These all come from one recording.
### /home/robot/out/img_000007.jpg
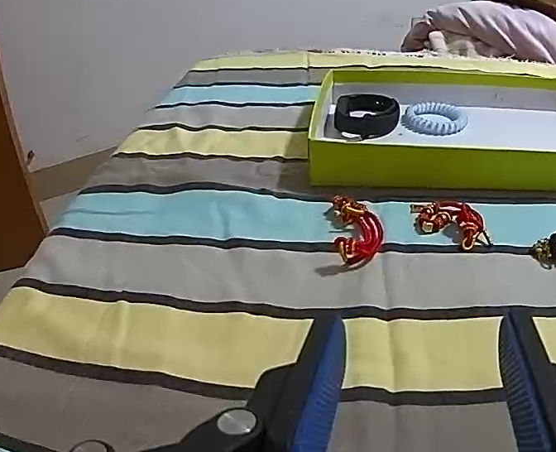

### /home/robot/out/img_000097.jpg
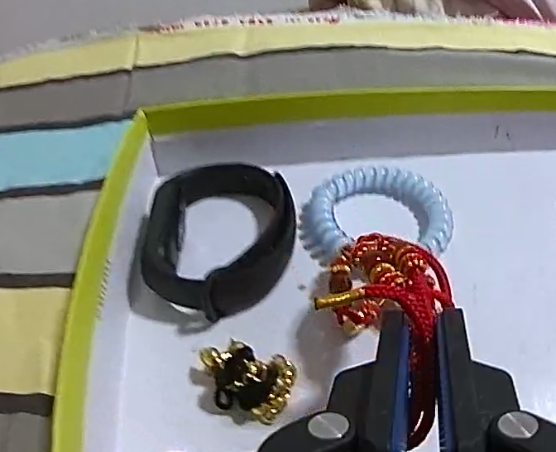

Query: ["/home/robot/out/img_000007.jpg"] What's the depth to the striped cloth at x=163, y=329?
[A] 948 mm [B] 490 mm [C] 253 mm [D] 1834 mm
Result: C
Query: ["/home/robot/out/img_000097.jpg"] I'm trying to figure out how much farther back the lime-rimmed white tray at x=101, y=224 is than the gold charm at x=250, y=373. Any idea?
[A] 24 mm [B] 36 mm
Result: A
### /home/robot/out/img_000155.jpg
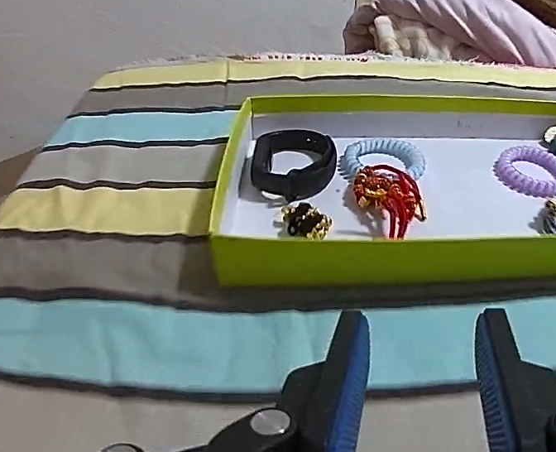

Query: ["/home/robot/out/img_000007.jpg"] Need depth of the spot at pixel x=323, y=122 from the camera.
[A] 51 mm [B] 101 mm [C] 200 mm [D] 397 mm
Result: D
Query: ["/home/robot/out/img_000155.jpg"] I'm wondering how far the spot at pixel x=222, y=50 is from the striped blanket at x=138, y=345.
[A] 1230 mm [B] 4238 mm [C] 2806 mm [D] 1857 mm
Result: A
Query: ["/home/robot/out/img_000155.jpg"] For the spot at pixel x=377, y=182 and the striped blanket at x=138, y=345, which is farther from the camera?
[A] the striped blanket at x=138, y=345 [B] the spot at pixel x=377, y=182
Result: B
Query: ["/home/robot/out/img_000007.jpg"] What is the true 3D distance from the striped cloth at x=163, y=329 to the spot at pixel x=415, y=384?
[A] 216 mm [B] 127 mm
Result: B
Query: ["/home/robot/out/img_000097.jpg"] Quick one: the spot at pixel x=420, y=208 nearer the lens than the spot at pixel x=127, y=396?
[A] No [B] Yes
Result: A
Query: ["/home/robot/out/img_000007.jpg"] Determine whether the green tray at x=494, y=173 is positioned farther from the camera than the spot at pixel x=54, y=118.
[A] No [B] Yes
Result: A
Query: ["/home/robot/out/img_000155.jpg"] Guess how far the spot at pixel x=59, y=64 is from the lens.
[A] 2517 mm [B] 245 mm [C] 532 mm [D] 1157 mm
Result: D
